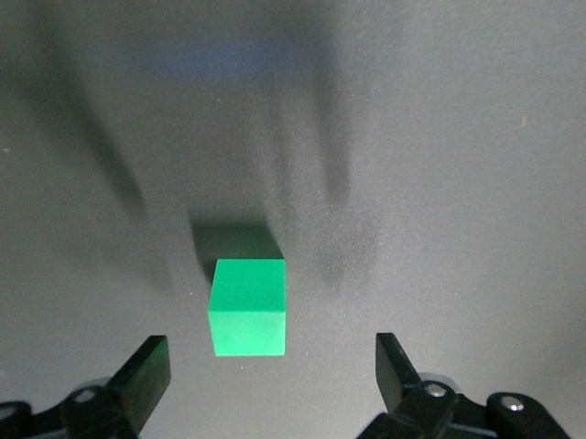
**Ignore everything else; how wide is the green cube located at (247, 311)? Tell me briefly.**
Approximately 34 millimetres.

